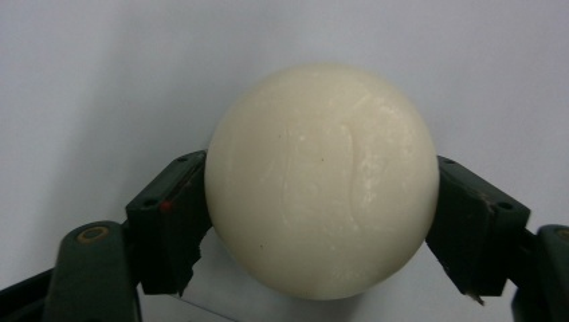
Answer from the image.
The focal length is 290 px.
Query: Give me the depth of the spot at (346, 177). Round it.
Result: 7 centimeters
Query: For this image, is the spot at (462, 108) less than 5 centimeters away from the camera?
Result: no
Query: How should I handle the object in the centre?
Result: Support it evenly on opposite sides and let go gently so it doesn't roll away.
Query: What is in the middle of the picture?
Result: A cream-coloured ball
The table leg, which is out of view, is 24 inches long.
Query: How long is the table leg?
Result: The table leg is 24 inches long.
Query: Can you tell me whether the cream ball @ (322, 180) or the spot at (418, 18) is closer to the camera?
Result: the cream ball @ (322, 180)
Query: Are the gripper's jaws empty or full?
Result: They are full, with something held between them.
